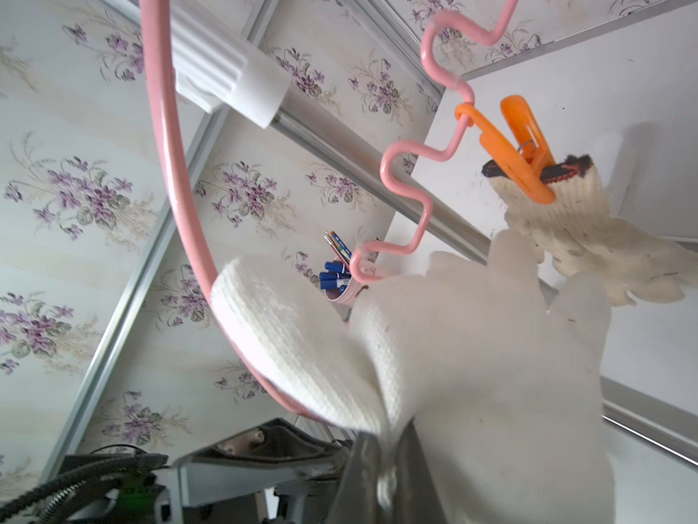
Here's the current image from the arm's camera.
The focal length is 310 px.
Operator: What's the length of the vector from the spot at (238, 212) to the spot at (62, 35)?
A. 0.190m B. 0.322m
Robot: B
Operator: I want to know how far the spot at (238, 212) is from the camera.
A. 1.473m B. 0.640m C. 0.971m
Robot: B
Operator: Measure the spot at (177, 195) to the spot at (360, 49), straight line.
A. 3.378m B. 1.538m C. 0.700m D. 0.319m
Robot: C
Operator: Determine whether the spot at (619, 243) or the spot at (62, 35) is closer to the camera.
A. the spot at (62, 35) B. the spot at (619, 243)
Robot: B
